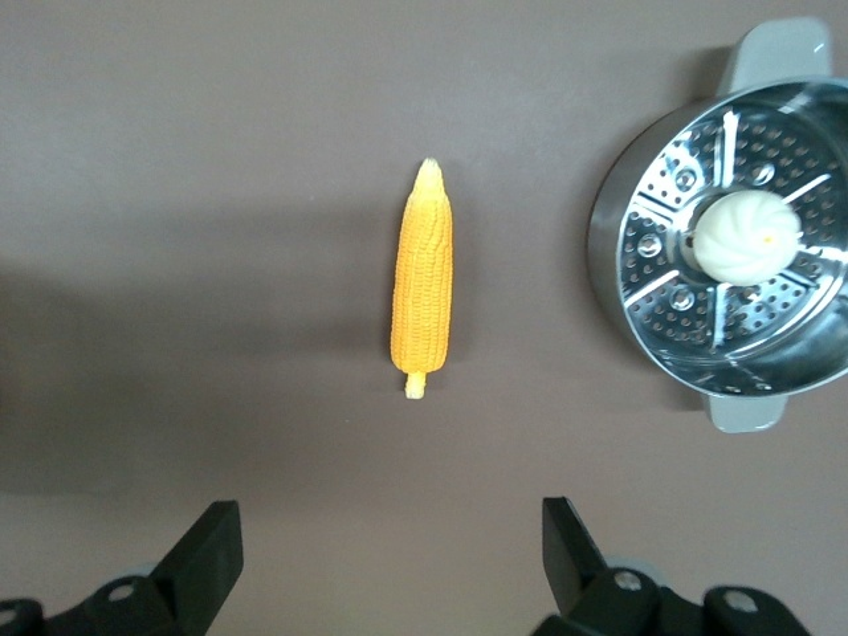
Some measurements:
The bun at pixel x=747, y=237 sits 14.9 in from the gripper's fingertips.
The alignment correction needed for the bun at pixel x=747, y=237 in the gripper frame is 10.5 in to the right and 3.8 in up.
